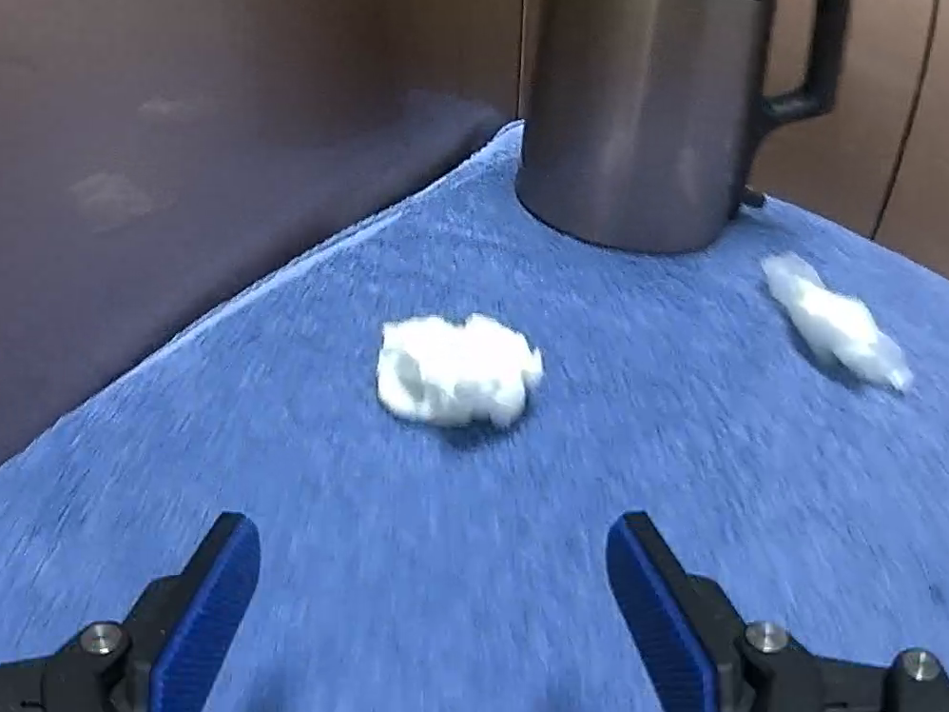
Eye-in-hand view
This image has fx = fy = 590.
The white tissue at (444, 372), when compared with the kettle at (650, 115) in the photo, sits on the left.
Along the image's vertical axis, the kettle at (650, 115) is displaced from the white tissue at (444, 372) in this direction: up.
